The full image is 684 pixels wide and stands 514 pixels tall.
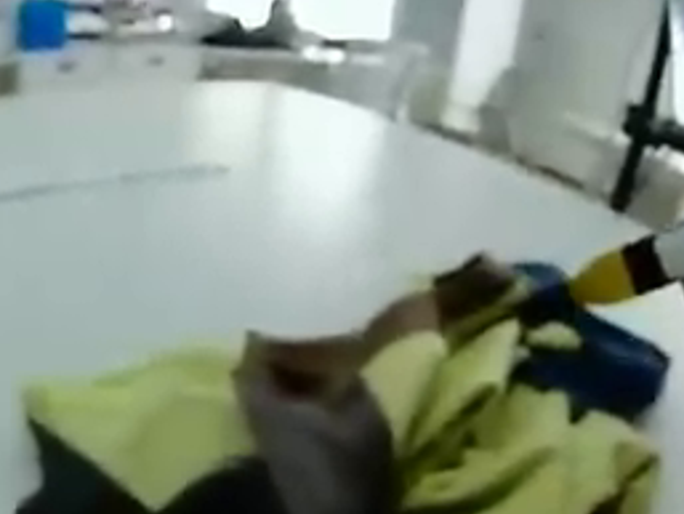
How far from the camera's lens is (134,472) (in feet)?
0.49

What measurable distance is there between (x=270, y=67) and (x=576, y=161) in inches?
111.56

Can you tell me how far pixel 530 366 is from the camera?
0.747 feet

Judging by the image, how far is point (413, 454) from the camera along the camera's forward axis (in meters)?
0.15

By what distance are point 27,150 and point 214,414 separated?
498mm

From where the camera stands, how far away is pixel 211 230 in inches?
15.00

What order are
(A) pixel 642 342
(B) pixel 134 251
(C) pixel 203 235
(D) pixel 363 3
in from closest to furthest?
(A) pixel 642 342, (B) pixel 134 251, (C) pixel 203 235, (D) pixel 363 3

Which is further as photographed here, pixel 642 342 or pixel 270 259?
pixel 270 259

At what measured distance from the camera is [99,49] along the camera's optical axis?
210.1cm

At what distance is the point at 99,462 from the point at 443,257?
30.0cm

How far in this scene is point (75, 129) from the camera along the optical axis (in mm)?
645

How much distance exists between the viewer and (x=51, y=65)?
1.98 meters

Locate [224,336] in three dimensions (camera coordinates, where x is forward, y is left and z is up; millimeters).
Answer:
(255, 54, -36)

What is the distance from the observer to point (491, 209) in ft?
1.85

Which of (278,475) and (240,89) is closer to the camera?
(278,475)

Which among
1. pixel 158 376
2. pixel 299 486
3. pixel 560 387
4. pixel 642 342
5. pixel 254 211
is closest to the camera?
pixel 299 486

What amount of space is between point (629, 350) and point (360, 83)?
8.392 ft

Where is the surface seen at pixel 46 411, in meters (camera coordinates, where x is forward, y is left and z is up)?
(0.163, 0.097, -0.048)

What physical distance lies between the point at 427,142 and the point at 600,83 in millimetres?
4052

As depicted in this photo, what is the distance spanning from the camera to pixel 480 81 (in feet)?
13.92

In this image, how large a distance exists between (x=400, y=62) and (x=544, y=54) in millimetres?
2510

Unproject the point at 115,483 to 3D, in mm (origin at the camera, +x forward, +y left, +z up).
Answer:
(144, 65, -64)

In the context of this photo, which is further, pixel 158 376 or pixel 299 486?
pixel 158 376
